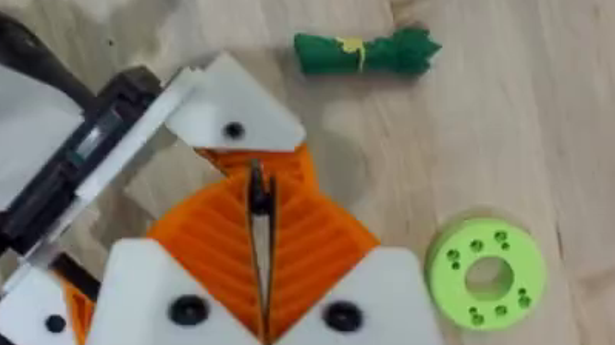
the surface at (589, 278) distance to camera: 48.2 centimeters
the surface at (148, 97) distance to camera: 23.5 centimeters
the surface at (367, 257) distance to camera: 16.3 centimeters
the surface at (17, 338) distance to camera: 25.9 centimeters
the surface at (179, 96) distance to camera: 23.0 centimeters
the surface at (563, 157) distance to camera: 46.1 centimeters
3D distance between the surface at (529, 19) and the surface at (179, 96): 31.3 centimeters
depth to the surface at (529, 19): 43.9 centimeters
